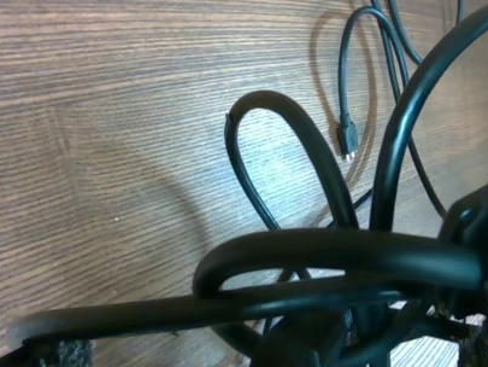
How far do I need to slide sideways to line up with the small plug at pixel (x=346, y=129) (cm)?
=> Right by 4.8 cm.
What advance is still needed to bring the fingertips level with the small plug at pixel (x=346, y=129) (cm)?
=> 21.6 cm.
